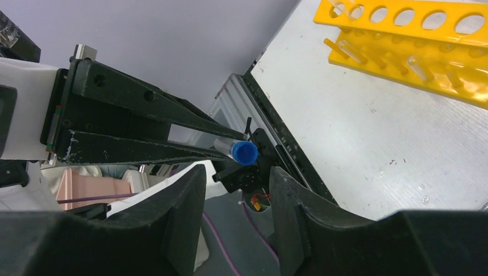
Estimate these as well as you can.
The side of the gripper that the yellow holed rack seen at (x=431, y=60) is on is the right.
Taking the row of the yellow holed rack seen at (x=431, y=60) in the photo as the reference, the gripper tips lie below it.
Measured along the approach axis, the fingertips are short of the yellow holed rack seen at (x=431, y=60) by 0.205 meters.
